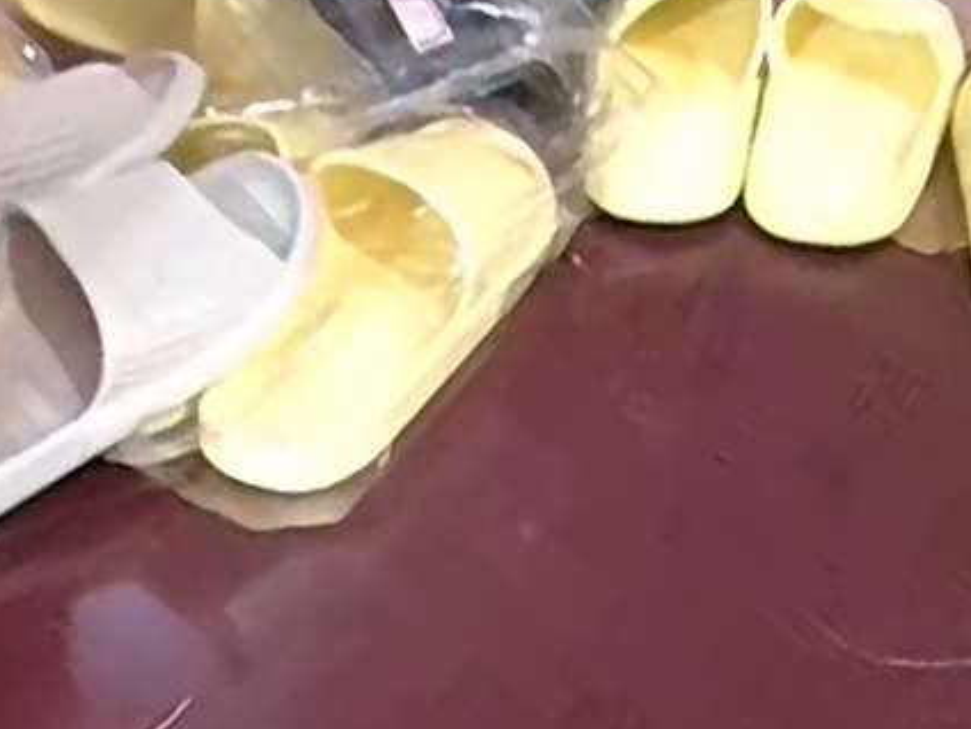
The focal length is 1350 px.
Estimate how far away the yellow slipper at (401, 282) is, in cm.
62.9
